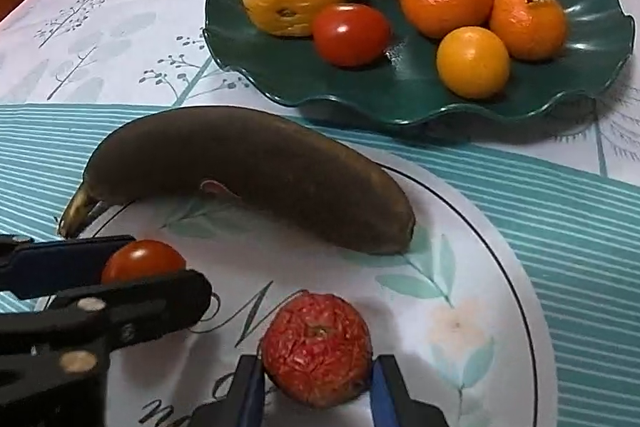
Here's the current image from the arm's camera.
Pushing the wrinkled red fruit seen at (316,343) to the tomato seen at (352,34) moves it, in depth from the camera, farther
The way the wrinkled red fruit seen at (316,343) must go, vertically in the frame, to land at the banana is up.
The dark green plate seen at (399,89) lies, in relation to the banana, on the right side of it in the image.
Pushing the dark green plate seen at (399,89) to the wrinkled red fruit seen at (316,343) moves it, in depth from the camera, closer
The way the dark green plate seen at (399,89) must go, vertically in the frame, to land at the wrinkled red fruit seen at (316,343) is down.
Considering only the image's vertical axis, the way the wrinkled red fruit seen at (316,343) lies from the tomato seen at (352,34) is down.
